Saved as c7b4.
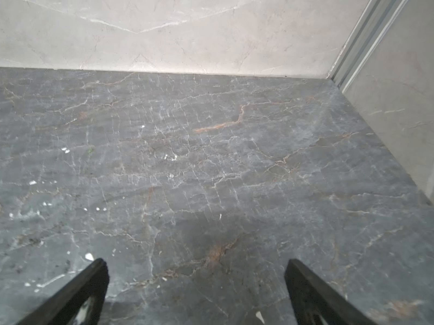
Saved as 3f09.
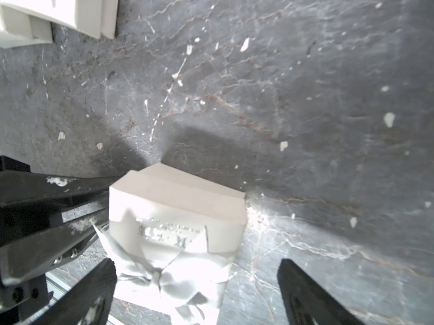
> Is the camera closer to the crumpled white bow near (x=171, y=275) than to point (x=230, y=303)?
yes
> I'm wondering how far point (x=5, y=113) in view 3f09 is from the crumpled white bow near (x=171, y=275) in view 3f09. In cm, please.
Approximately 26 centimetres.
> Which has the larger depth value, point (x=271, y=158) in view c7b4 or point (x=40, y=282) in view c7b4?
It's point (x=271, y=158) in view c7b4.
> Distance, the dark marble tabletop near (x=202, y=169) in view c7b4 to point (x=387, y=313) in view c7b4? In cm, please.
Somewhere around 21 centimetres.
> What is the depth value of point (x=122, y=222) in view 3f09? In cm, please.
It's 9 centimetres away.
